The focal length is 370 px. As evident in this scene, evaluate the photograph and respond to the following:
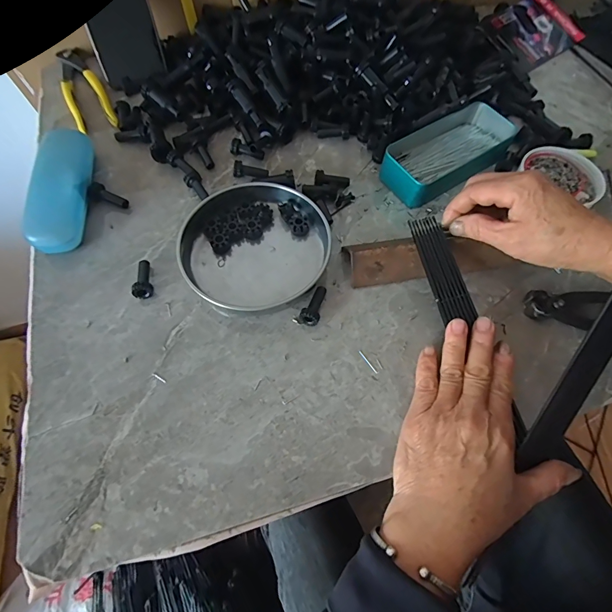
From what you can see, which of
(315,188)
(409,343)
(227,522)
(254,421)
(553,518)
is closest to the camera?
(227,522)

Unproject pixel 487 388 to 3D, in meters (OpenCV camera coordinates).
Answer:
(0.138, 0.063, 0.283)

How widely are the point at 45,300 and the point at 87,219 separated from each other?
9.5 cm

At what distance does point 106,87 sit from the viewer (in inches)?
19.19

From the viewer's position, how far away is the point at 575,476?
0.277 metres

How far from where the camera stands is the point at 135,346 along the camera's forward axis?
0.327 m

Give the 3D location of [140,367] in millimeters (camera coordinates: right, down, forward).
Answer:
(-142, 52, 319)

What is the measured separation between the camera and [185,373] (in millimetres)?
317

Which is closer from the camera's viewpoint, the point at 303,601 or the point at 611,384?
the point at 611,384

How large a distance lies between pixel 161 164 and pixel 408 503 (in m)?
0.418

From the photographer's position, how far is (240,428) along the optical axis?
0.296 metres

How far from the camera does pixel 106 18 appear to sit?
1.488 ft

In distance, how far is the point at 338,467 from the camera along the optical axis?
28.7cm

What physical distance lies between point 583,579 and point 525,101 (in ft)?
1.908

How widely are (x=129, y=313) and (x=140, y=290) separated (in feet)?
0.078

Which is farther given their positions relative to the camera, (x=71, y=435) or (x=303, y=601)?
(x=303, y=601)

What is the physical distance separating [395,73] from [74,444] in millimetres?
503

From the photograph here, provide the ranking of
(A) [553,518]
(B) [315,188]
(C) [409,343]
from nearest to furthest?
(C) [409,343] < (B) [315,188] < (A) [553,518]

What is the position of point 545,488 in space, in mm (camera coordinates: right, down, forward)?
(174, 132, 269)

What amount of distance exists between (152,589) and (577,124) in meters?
1.130

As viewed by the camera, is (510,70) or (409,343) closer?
(409,343)

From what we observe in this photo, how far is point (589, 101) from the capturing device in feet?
1.650

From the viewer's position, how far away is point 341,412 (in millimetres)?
305
